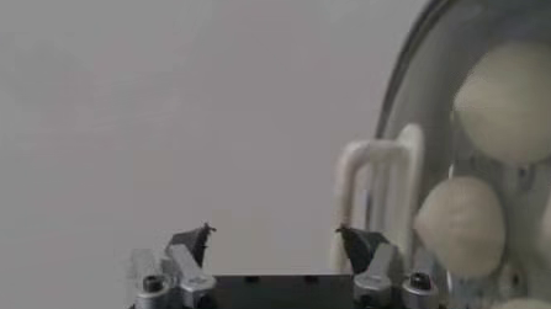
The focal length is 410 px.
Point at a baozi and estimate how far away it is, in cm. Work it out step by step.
Pixel: (517, 99)
Edge pixels: (491, 157), (547, 45)
Span in the image = sqrt((547 - 491)^2 + (157 - 45)^2) = 125 px
Real span ≈ 7.8 cm
Depth = focal length * real span / span in the image = 410 * 7.8 / 125 = 25.6 cm
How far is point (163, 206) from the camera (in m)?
0.561
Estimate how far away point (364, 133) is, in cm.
59.0
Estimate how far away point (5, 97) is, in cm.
56.5
